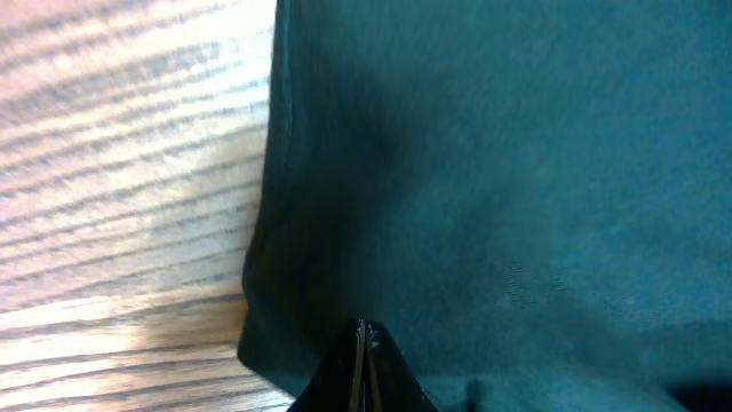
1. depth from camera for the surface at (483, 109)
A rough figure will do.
12 cm
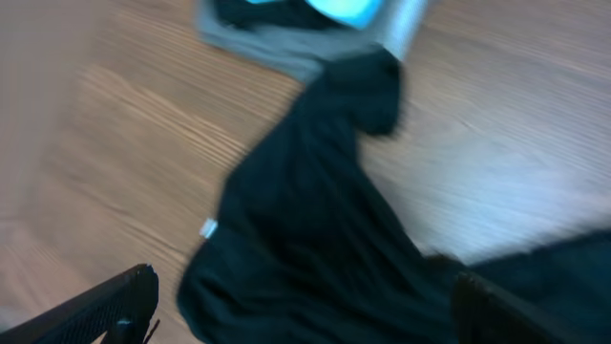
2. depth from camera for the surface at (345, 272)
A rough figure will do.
33 cm
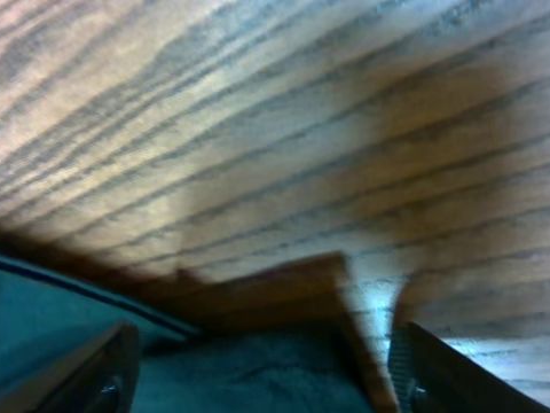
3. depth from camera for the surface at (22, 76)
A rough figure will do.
11 cm
